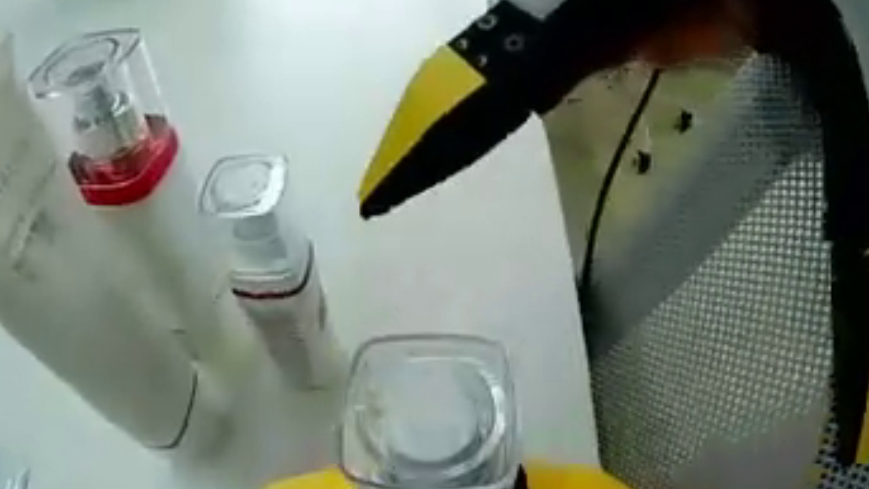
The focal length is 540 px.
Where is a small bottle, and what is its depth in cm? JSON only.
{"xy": [272, 272], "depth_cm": 17.6}
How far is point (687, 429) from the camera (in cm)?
21.5
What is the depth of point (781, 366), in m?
0.179
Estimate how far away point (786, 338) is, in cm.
18.0
